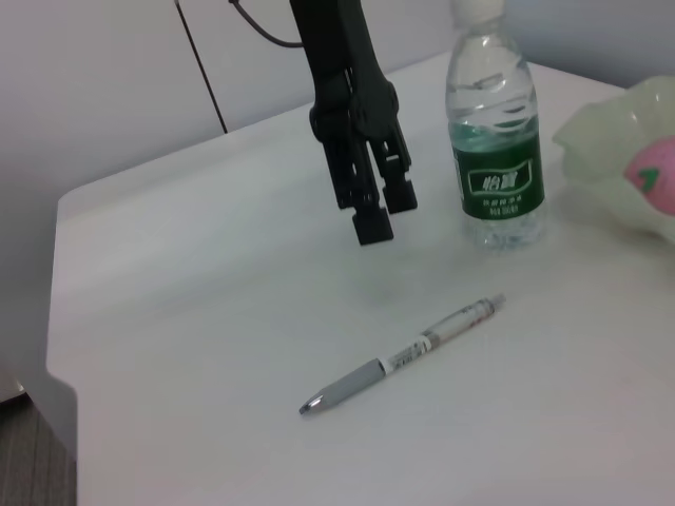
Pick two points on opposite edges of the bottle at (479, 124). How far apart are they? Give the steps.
Real size ≈ 6.0 cm
Endpoints: (447, 127), (538, 119)
Size in pixels = √((538 - 447)² + (127 - 119)²) = 91 px
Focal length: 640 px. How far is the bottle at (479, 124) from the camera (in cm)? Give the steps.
Distance = focal length · real size / size in pixels = 640 · 6.0 / 91 = 42.2 cm
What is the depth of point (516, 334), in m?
0.393
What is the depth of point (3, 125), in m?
0.771
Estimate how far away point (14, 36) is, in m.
0.740
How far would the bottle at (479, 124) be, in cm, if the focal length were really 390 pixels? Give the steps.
Distance = focal length · real size / size in pixels = 390 · 6.0 / 91 = 25.7 cm
